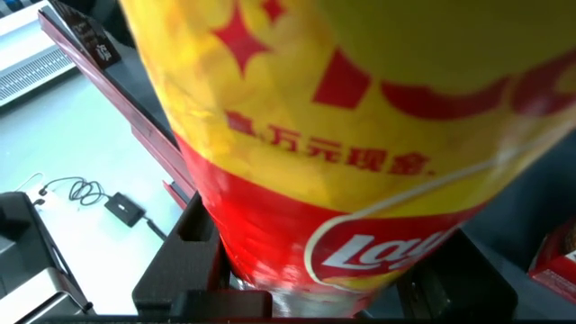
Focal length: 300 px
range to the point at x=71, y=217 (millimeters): 1481
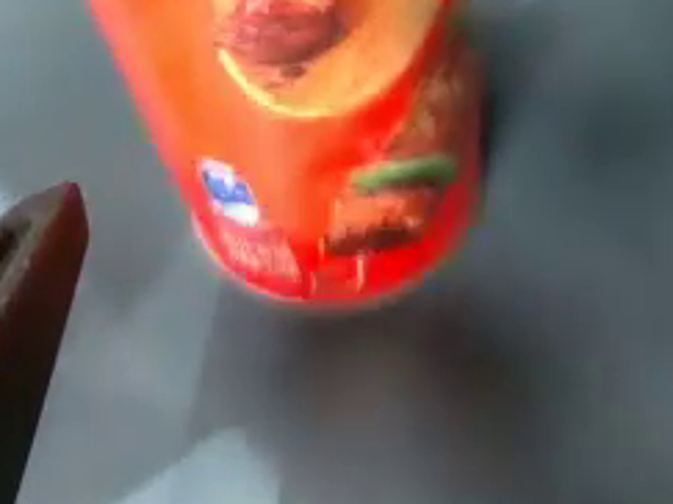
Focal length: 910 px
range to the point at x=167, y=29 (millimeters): 141
